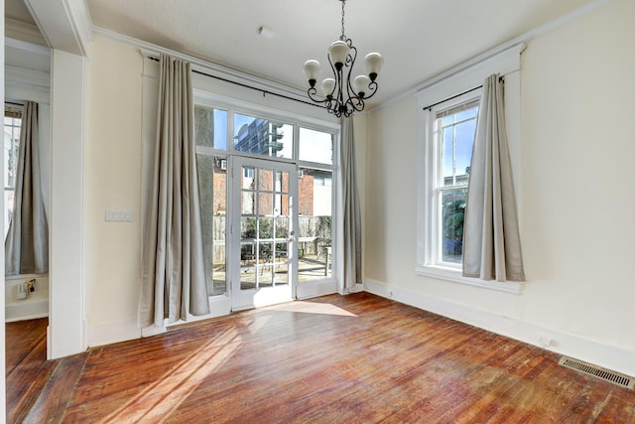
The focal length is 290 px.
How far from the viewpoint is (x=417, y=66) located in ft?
11.2

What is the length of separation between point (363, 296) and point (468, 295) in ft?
5.02

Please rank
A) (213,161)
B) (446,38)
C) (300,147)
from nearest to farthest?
1. (446,38)
2. (213,161)
3. (300,147)

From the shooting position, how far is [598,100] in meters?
2.40

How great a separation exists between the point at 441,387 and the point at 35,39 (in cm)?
470

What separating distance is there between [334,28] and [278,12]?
0.55m

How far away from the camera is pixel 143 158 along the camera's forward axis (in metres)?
2.91

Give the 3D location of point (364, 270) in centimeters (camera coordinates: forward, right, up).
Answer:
(473, 78, -97)

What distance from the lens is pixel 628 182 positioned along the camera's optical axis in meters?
2.26

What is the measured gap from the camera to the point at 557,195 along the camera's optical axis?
263cm

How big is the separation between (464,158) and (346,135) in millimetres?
1721

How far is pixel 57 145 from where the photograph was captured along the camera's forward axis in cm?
244

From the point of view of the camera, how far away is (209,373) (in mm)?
2234

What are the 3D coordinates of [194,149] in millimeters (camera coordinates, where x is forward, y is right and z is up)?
(3094, -1330, 678)

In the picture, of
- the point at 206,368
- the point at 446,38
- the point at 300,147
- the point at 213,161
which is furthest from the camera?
the point at 300,147

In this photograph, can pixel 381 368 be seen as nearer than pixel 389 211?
Yes

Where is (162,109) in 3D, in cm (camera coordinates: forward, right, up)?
(290, -158, 104)

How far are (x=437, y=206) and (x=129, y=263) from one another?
3655 millimetres

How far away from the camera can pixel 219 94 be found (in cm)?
341

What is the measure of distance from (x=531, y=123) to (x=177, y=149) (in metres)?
3.54

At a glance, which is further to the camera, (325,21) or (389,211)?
(389,211)

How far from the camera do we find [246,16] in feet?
8.53

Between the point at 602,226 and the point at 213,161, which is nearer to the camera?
the point at 602,226
